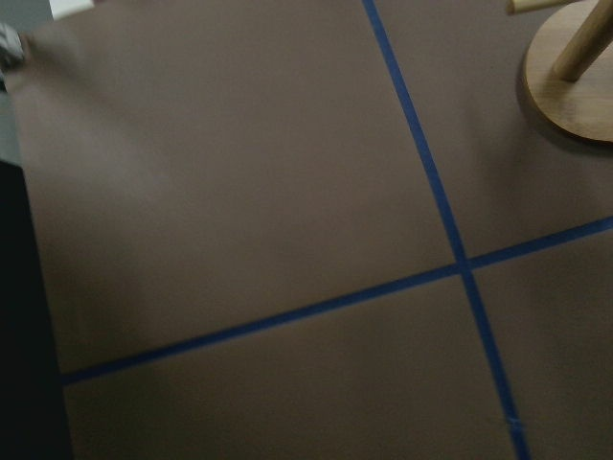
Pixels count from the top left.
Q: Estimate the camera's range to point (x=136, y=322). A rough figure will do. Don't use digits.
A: forty-three centimetres
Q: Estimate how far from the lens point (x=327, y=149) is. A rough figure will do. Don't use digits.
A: forty-two centimetres
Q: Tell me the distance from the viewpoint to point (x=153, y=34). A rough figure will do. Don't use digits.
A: forty-seven centimetres
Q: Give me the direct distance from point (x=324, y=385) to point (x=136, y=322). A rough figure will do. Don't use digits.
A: nineteen centimetres
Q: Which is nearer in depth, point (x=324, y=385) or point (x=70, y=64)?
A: point (x=324, y=385)
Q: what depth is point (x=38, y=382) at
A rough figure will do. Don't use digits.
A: forty-two centimetres
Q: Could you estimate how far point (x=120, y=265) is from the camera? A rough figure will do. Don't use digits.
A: forty-four centimetres
